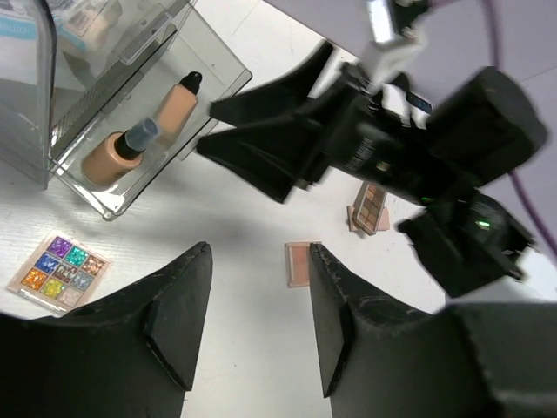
What depth would a depth sensor at the camera report for the colourful glitter eyeshadow palette near (58, 278)? Roughly 35.9 cm.
Planning a pinch grasp: is the colourful glitter eyeshadow palette near (58, 278) narrower than the 12 cm finger gap? Write 1 for yes and 0 for no. 1
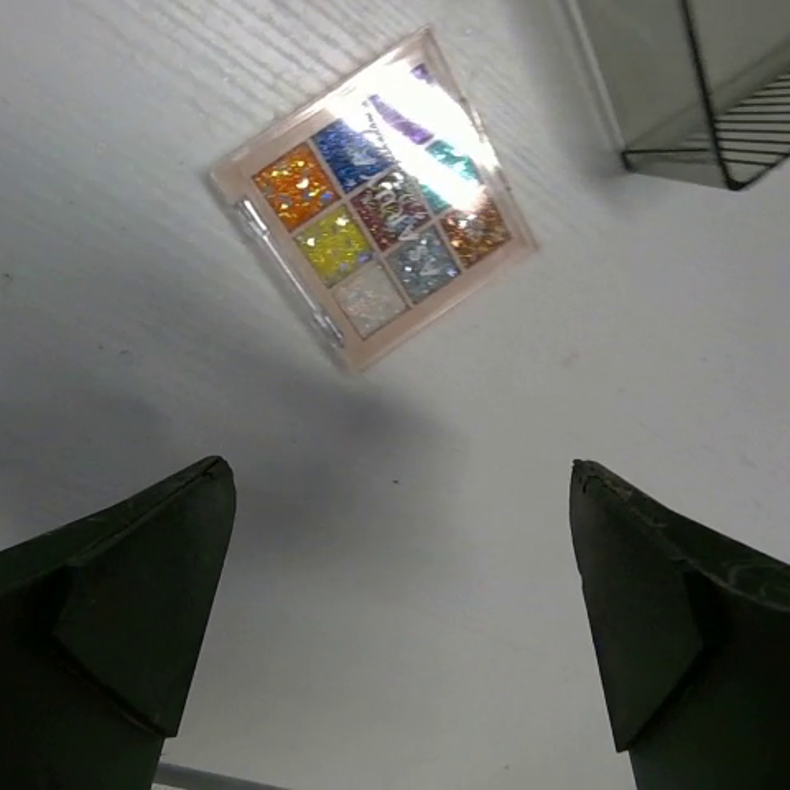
What depth would a depth sensor at the camera report for the colourful glitter eyeshadow palette near (374, 196)? Roughly 18.7 cm.
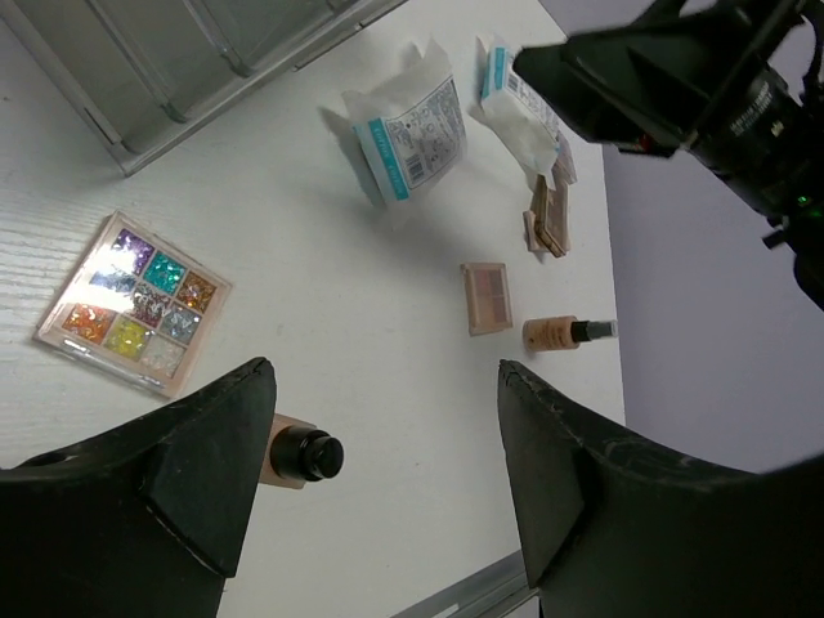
What depth would a depth sensor at the camera report for the colourful glitter eyeshadow palette near (135, 312)? Roughly 25.0 cm.
